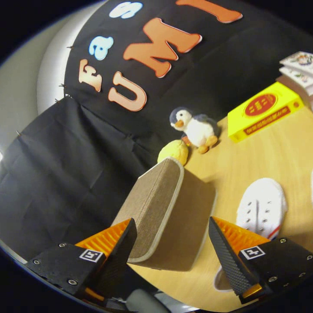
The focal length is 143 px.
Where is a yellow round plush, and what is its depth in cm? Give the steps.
Location: (174, 151)
Opposite edges: (161, 149), (188, 153)
Apparent size = √((188 - 161)² + (153 - 149)²) = 27 px
Actual size ≈ 12.3 cm
Depth = focal length · actual size / apparent size = 143 · 12.3 / 27 = 65.1 cm
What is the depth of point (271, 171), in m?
0.242
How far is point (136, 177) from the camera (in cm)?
112.5
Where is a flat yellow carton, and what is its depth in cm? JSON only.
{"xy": [262, 111], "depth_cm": 32.6}
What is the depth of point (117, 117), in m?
1.060
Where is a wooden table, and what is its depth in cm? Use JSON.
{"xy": [292, 143], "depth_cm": 22.3}
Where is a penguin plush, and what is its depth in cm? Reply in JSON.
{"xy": [195, 126], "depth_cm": 52.3}
